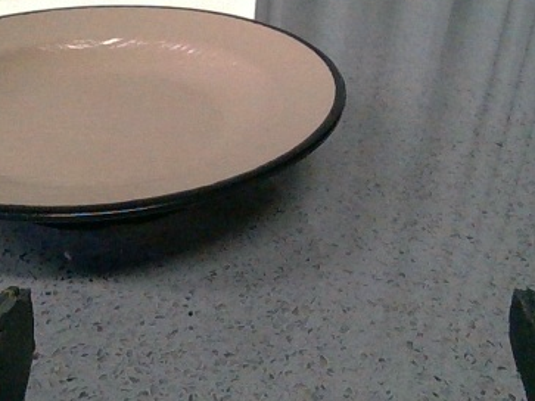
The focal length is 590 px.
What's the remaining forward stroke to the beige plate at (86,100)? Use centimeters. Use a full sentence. Only counting the approach direction, the beige plate at (86,100) is forward of the fingertip plane by 21.1 cm.
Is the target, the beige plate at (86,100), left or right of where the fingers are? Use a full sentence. To line up with the beige plate at (86,100), the gripper must shift left.
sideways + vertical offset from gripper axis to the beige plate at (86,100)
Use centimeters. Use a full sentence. The alignment correction needed for the beige plate at (86,100) in the gripper's frame is 7.5 cm to the left and 5.2 cm down.
